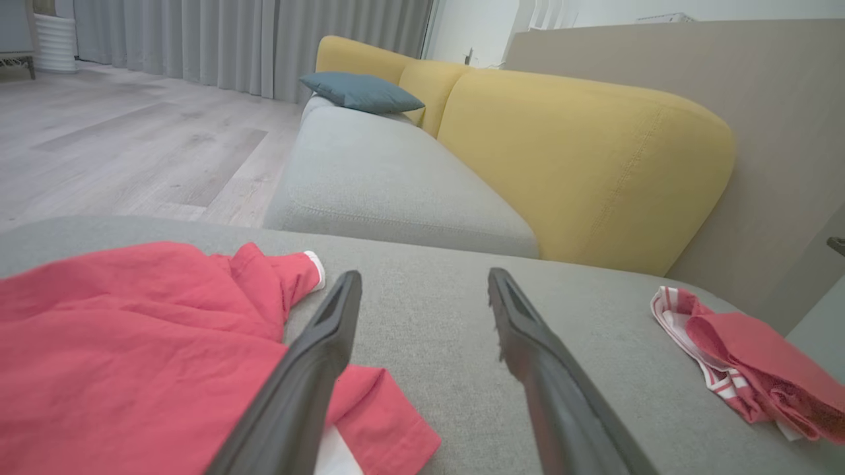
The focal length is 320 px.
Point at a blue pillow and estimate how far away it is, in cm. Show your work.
Location: (365, 93)
Edges: (300, 79), (423, 105)
Size in pixels = √((423 − 300)² + (105 − 79)²) = 126 px
True size ≈ 64.8 cm
Distance = focal length × true size / size in pixels = 320 × 64.8 / 126 = 164.6 cm
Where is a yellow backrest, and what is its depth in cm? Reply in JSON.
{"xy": [603, 156], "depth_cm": 63.0}
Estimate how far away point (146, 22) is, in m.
2.636
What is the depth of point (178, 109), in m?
2.051
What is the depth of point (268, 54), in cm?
298.4
